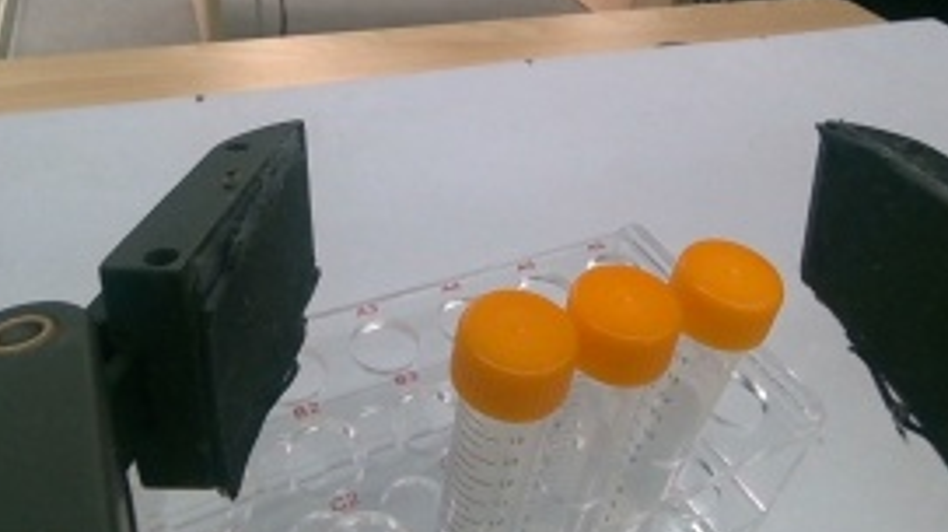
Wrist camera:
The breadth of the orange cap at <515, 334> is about 2.0 centimeters.
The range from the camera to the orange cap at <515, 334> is 12.6 centimeters.
